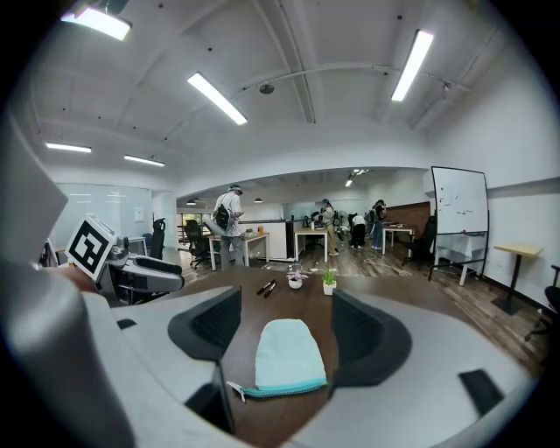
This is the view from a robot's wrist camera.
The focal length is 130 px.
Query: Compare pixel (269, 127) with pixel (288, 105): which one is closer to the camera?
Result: Pixel (288, 105).
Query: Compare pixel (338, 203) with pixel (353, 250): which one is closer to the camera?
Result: Pixel (353, 250).
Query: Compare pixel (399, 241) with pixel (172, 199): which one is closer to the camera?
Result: Pixel (399, 241).
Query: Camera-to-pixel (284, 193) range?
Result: Approx. 5.52 metres.
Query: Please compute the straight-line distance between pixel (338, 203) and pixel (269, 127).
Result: Approx. 3.75 metres.
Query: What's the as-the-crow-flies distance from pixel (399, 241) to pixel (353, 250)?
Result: Approx. 1.90 metres.
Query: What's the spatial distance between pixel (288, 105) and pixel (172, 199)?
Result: Approx. 5.06 metres.
